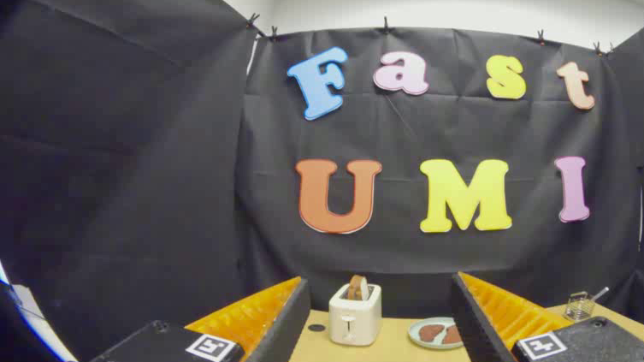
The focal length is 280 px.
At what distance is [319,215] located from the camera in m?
1.045

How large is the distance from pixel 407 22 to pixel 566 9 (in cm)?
143.0

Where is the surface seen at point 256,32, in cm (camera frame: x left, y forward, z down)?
(38.2, 123.4, -86.4)

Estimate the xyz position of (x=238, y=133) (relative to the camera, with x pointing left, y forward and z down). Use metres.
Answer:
(0.364, 1.146, -0.227)

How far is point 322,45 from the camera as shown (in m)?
1.231

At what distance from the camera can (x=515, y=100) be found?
938mm

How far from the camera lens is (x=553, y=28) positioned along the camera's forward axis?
1.074 m

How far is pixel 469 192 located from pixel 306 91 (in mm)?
838

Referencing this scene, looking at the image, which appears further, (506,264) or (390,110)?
(390,110)

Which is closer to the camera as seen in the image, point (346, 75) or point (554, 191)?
point (554, 191)

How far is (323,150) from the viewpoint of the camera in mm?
1105

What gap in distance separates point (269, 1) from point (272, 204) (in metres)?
2.023

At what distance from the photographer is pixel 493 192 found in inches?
35.57

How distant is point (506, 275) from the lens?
81.9cm

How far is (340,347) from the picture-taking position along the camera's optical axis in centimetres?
66.2

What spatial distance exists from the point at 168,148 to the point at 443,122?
3.439 ft

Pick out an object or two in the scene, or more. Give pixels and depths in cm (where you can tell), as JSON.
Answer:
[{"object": "small clear container", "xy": [580, 304]}, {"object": "white toaster", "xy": [356, 315], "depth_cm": 65.0}]
